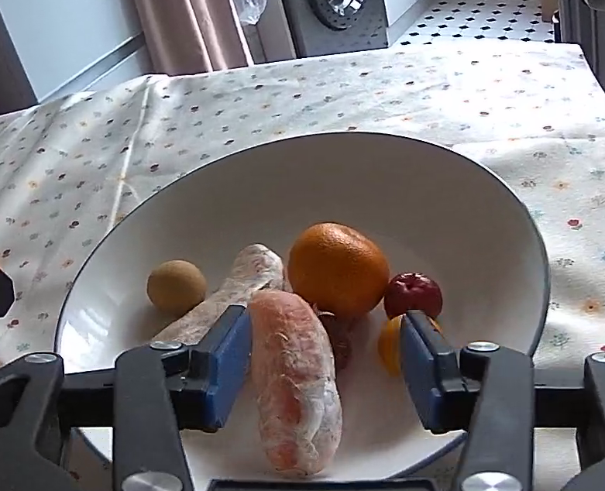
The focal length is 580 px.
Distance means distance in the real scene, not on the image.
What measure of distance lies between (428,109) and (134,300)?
9.03 inches

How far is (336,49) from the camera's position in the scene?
1854mm

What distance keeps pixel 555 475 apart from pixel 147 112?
0.42 m

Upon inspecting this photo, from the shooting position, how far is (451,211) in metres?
0.26

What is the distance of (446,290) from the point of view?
0.795 ft

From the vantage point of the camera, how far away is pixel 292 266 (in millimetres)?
238

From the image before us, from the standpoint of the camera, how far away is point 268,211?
0.30m

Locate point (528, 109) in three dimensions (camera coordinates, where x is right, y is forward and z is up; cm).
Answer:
(14.8, 35.1, 8.7)

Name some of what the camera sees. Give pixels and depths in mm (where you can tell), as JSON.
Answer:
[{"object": "small red apple", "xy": [413, 294], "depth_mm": 225}, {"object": "kiwi", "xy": [176, 285], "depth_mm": 260}, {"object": "bowl", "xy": [462, 198], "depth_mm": 254}, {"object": "small yellow fruit", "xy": [389, 345]}, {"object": "orange-pink wrapped fruit", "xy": [296, 383]}]

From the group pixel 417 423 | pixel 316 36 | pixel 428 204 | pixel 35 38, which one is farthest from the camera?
pixel 316 36

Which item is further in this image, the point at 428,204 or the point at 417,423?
the point at 428,204

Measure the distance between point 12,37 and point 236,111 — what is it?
75.2 centimetres

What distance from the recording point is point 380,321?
0.790 ft

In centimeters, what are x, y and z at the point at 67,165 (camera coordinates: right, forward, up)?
(-19.0, 43.8, 6.1)

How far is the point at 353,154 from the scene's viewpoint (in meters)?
0.29

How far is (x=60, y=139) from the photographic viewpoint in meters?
0.46

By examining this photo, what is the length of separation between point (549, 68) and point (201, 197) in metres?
0.27

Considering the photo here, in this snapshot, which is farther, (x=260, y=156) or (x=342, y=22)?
(x=342, y=22)
